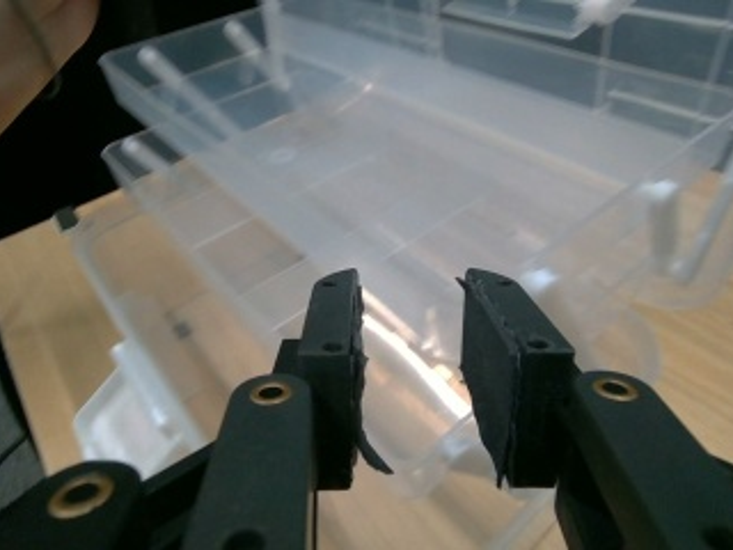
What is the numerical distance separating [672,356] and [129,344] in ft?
1.10

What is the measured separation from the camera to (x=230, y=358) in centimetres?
36.8

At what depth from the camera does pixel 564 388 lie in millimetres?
72

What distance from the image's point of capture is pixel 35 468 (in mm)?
1043

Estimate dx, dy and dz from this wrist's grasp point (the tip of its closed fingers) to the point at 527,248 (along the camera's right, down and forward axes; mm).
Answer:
(71, -20, 137)

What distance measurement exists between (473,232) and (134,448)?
20.2 centimetres

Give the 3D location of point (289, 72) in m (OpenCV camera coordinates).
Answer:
(-0.059, -0.156, 0.383)

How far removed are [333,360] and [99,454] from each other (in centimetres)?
22.8

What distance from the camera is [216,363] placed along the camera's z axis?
36.7 cm

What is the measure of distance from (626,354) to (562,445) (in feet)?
1.00

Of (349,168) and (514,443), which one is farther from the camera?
(349,168)

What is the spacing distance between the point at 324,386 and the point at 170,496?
25mm

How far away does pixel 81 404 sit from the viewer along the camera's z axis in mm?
355

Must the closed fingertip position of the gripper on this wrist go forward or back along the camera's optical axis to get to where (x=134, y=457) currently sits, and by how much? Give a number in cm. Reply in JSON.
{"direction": "forward", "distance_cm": 12.8}

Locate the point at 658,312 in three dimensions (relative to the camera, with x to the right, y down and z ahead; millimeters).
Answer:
(213, 28, 359)

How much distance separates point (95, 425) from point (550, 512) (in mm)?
248

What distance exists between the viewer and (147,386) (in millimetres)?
233

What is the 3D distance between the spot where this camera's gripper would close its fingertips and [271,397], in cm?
4.9

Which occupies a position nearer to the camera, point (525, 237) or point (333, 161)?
point (525, 237)

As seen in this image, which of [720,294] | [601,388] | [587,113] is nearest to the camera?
[601,388]

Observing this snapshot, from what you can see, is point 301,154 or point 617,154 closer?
point 617,154

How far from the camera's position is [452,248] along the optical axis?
10.12 inches

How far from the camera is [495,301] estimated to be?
3.46 inches

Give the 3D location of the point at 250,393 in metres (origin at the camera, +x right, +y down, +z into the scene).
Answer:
(-0.016, 0.016, 0.069)

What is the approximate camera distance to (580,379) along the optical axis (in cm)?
7.0

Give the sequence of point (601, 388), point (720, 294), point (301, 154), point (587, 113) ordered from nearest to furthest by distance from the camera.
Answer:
point (601, 388), point (587, 113), point (301, 154), point (720, 294)

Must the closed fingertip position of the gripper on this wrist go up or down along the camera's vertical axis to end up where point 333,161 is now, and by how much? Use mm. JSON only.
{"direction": "up", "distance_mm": 80}
